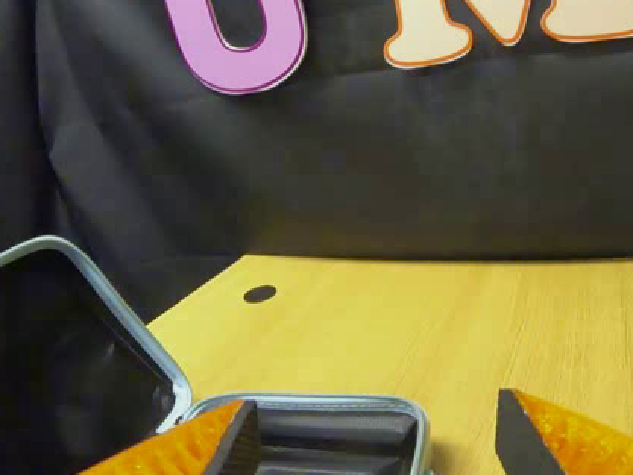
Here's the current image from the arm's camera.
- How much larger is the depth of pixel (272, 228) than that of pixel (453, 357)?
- 326 mm
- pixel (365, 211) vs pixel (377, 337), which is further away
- pixel (365, 211)
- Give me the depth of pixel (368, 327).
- 646 mm
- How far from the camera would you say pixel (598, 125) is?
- 574 mm
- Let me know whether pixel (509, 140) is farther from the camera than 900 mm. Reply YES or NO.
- NO
